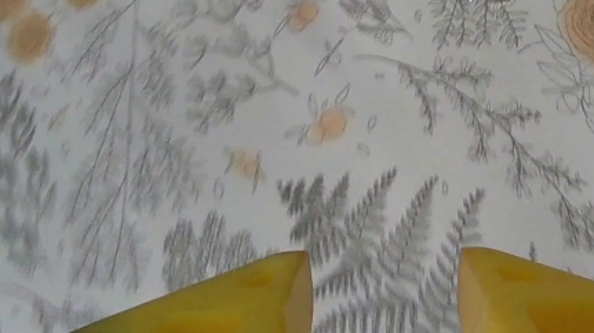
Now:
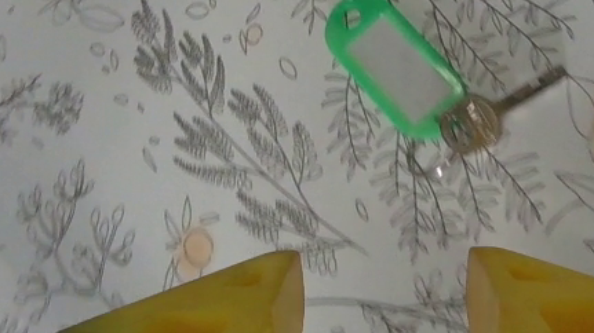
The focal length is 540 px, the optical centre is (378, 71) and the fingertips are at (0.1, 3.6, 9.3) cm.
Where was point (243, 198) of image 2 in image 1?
out of view
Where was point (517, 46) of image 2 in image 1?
out of view
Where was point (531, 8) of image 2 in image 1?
out of view
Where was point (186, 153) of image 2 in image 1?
out of view
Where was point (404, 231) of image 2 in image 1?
[439, 32]
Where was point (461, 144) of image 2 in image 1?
out of view
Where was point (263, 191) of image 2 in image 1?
out of view
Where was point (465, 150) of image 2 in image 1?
[489, 0]
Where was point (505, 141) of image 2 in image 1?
[513, 1]
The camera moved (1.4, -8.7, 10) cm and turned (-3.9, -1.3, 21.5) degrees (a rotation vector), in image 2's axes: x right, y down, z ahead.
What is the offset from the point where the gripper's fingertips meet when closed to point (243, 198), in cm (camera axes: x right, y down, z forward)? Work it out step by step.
In image 1: out of view, so can't triangulate
Depth by eye ~ 16.1 cm
Right of the camera = (x - centre x) * depth / focal length = (243 - 378) * 16.1 / 540 = -4.0 cm
Down from the camera = (y - centre y) * depth / focal length = (198 - 71) * 16.1 / 540 = 3.8 cm
Offset = (right, down, depth) - fingertips = (-4.0, 3.8, 16.1) - (0.1, 3.6, 9.3) = (-4.1, 0.2, 6.8) cm
Would the fingertips close on that exact spot? no
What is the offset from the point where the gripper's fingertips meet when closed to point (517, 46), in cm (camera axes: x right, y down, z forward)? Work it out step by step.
In image 1: out of view, so can't triangulate
Depth by eye ~ 14.2 cm
Right of the camera = (x - centre x) * depth / focal length = (517 - 378) * 14.2 / 540 = 3.7 cm
Down from the camera = (y - centre y) * depth / focal length = (46 - 71) * 14.2 / 540 = -0.7 cm
Offset = (right, down, depth) - fingertips = (3.7, -0.7, 14.2) - (0.1, 3.6, 9.3) = (3.6, -4.3, 4.9) cm
Would the fingertips close on that exact spot? no
